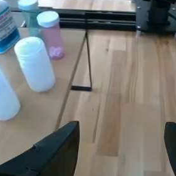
I'm trying to figure out if the surface at <49, 41> or the surface at <170, 116> is closer to the camera. Which?
the surface at <49, 41>

the surface at <46, 6> or the pink bottle at <51, 34> nearer to camera
the pink bottle at <51, 34>

Compute the depth of the surface at <120, 98> in camera coordinates.
about 42.8 cm

Which is the more faraway one, the surface at <141, 37> or the surface at <161, 141>?
the surface at <141, 37>

Estimate the distance from the camera to the surface at <4, 12>.
about 29.7 cm

